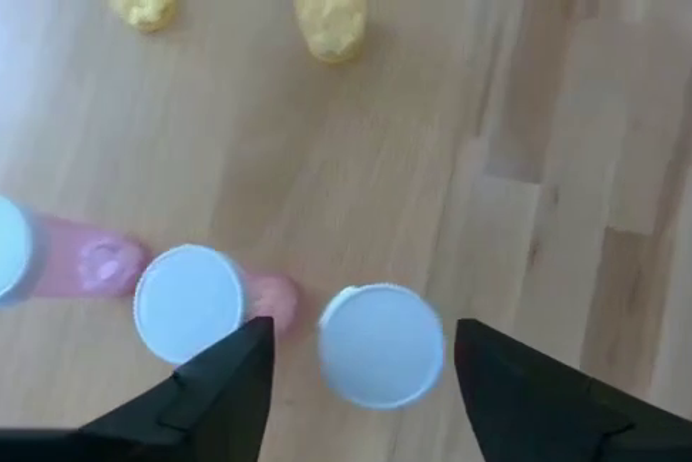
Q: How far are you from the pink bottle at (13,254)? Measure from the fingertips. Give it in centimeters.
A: I'd put it at 8.8 cm.
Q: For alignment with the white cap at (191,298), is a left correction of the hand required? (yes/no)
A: yes
